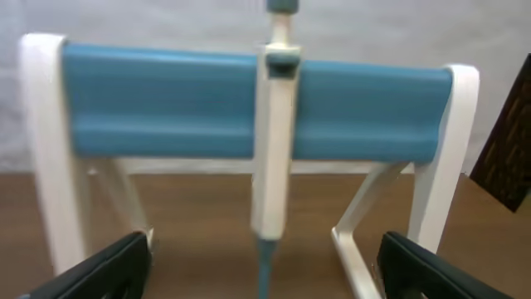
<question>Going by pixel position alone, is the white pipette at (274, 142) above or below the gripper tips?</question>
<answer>Above.</answer>
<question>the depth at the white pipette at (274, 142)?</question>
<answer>0.18 m.</answer>
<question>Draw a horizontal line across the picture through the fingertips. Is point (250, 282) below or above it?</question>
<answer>Below.</answer>
